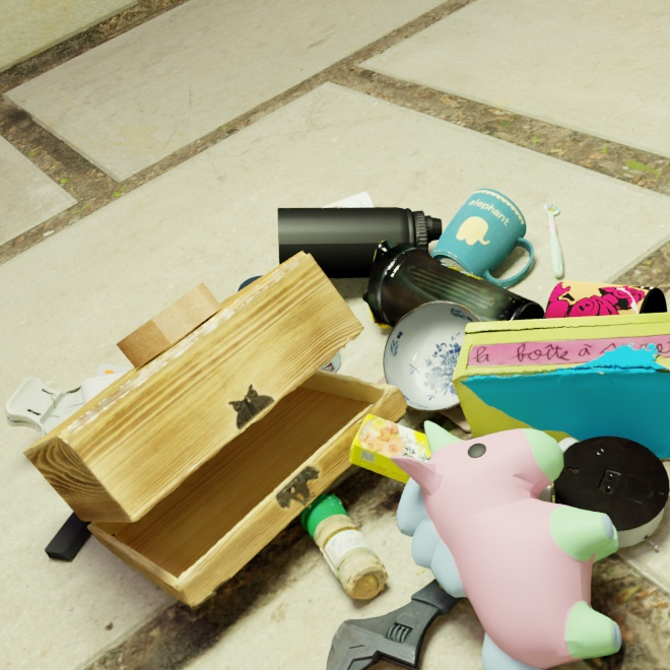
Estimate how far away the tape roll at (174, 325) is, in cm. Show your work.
Opposite edges: (126, 358), (213, 295)
Physical span ≈ 9.6 cm
Apparent span = √((213 − 126)² + (358 − 295)²) = 107 px
Focal length ≈ 930 px
Depth = focal length × physical span ÷ apparent span = 930 × 9.6 ÷ 107 = 83.4 cm
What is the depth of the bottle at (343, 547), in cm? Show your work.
Opposite edges: (314, 501), (375, 597)
Physical span ≈ 10.1 cm
Apparent span = √((375 − 314)² + (597 − 501)²) = 114 px
Depth = focal length × physical span ÷ apparent span = 930 × 10.1 ÷ 114 = 82.4 cm
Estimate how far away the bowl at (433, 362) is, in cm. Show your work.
Opposite edges: (432, 301), (432, 411)
Physical span ≈ 11.1 cm
Apparent span = 411 − 301 = 110 px
Depth = focal length × physical span ÷ apparent span = 930 × 11.1 ÷ 110 = 93.8 cm
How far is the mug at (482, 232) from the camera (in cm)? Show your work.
Opposite edges: (454, 215), (532, 266)
Physical span ≈ 11.2 cm
Apparent span = √((532 − 454)² + (266 − 215)²) = 93 px
Depth = focal length × physical span ÷ apparent span = 930 × 11.2 ÷ 93 = 112.0 cm
